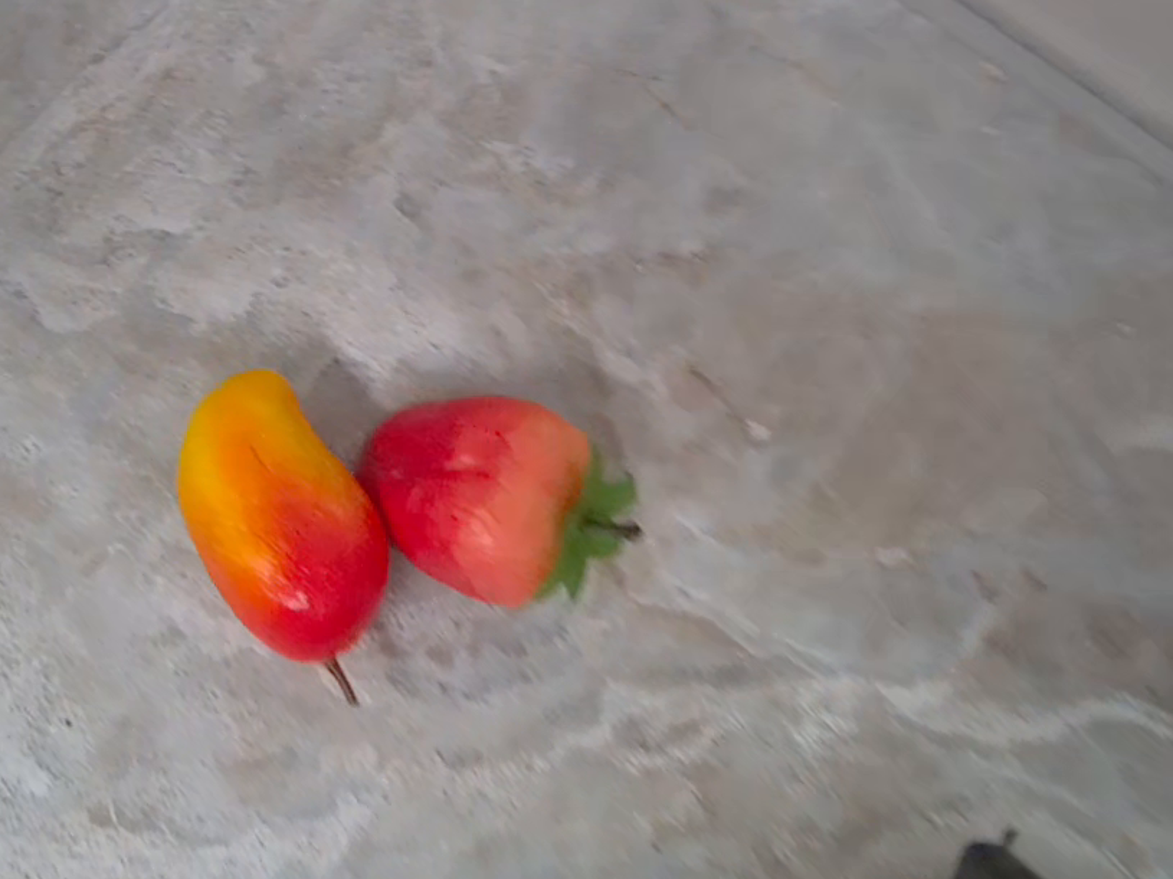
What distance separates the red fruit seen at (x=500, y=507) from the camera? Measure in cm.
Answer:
Maybe 26.4 cm.
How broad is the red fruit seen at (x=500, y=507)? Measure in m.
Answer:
0.068 m
